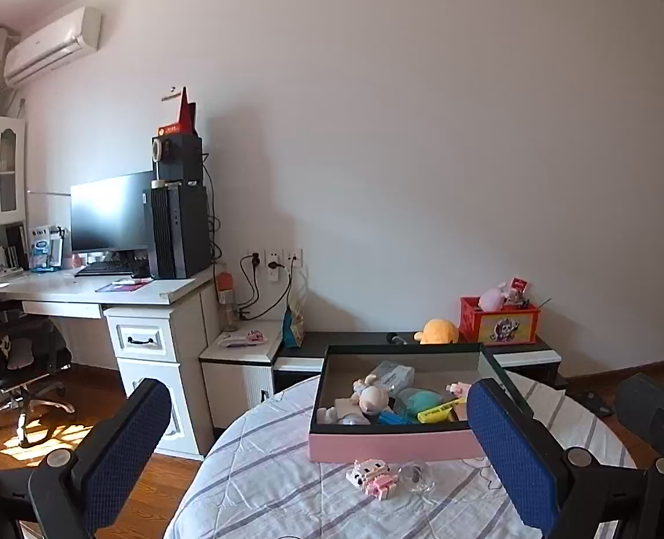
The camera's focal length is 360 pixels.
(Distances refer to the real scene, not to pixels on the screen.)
### Based on this photo, what's the distance between the point at (249, 242) and the point at (135, 235)? Tell me briefly.
Close to 0.54 m.

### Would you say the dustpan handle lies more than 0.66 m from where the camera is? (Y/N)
This photo doesn't show any dustpan handle.

### Please give distance of the point at (39, 327) from the point at (300, 134). Tell me briefly.
Estimated: 1.50 m.

### Tell me the distance from the viewpoint to the desk. Tell me briefly.
Looks like 1.16 m.

